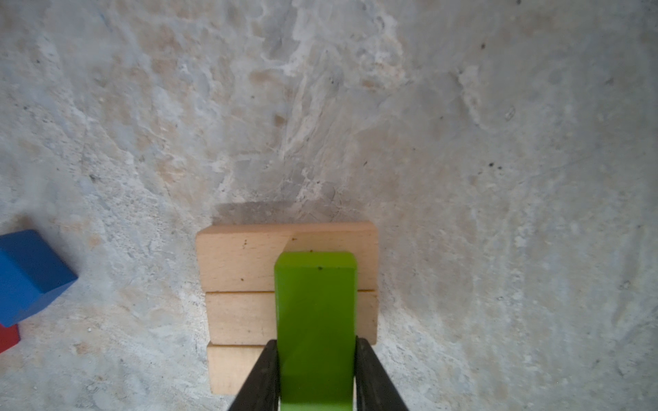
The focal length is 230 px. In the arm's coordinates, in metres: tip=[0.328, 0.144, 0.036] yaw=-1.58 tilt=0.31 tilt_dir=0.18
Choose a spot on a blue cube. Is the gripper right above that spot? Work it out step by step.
Blue cube: at (51, 277)
Where the gripper would land: (314, 353)
Offset right in the picture: about -0.123 m
Offset up in the picture: about 0.025 m
Picture right, in the arm's axes = (cos(yaw), sin(yaw)) = (cos(-1.58), sin(-1.58)) = (-0.009, -1.000)
Picture up, in the arm's axes = (-sin(yaw), cos(yaw)) = (1.000, -0.009)
Move = offset right * picture right + offset up * picture up = -0.123 * (-0.009, -1.000) + 0.025 * (1.000, -0.009) = (0.026, 0.123) m
Goal = tip + move = (0.328, 0.144) + (0.026, 0.123) = (0.354, 0.267) m
Distance to move = sqrt(0.026^2 + 0.123^2) = 0.126 m
Lined up (within 0.02 m)? 0.126 >= 0.02, so no
